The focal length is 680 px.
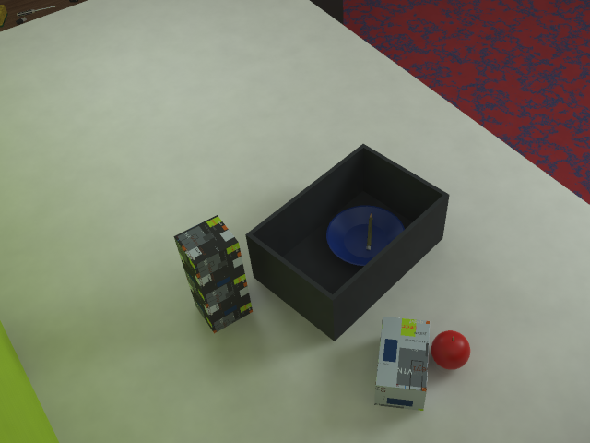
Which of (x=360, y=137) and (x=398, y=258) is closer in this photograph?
(x=398, y=258)

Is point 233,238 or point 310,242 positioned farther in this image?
point 310,242

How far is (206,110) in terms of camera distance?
5.101ft

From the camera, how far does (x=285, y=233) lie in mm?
1218

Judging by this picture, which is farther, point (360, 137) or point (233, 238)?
point (360, 137)

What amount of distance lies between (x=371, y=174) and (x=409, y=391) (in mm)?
454

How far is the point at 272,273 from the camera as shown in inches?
45.55

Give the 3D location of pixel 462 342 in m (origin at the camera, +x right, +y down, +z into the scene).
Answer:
(0.263, 0.190, 1.052)

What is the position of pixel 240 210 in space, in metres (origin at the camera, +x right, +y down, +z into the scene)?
(-0.108, -0.021, 1.343)

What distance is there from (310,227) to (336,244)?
6.2cm

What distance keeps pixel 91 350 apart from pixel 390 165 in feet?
2.004

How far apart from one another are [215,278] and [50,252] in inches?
16.36

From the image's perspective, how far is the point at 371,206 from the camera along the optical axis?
1.294m

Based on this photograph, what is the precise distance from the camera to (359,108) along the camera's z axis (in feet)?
5.005

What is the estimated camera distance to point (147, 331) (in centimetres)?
117.2

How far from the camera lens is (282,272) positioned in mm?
1122

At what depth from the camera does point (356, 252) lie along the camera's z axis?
4.086ft
